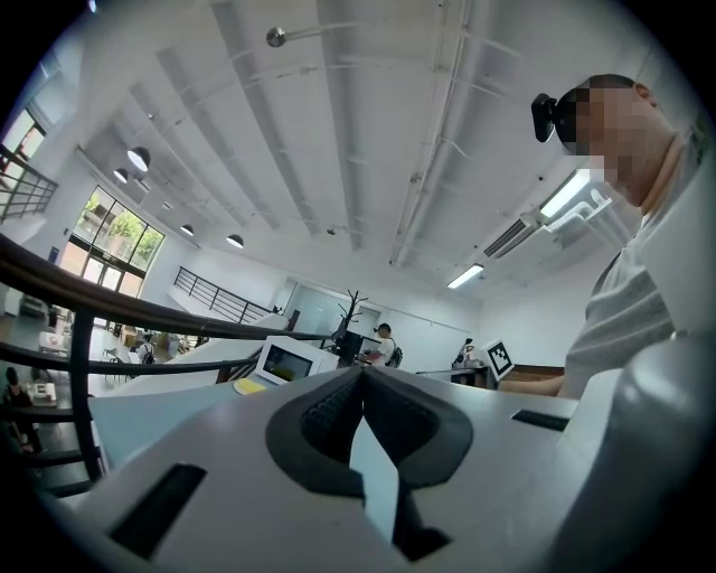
> How far is the plate at (247, 386) located from the point at (396, 207)?
3.38 m
> Between the point at (403, 298) and the point at (430, 186), how far is it?
3.07 m
> Which is closest to the camera between the point at (396, 207) and the plate at (247, 386)?
the plate at (247, 386)
> Tell me how far it is between the point at (228, 378) and the point at (326, 216).
4.19 m
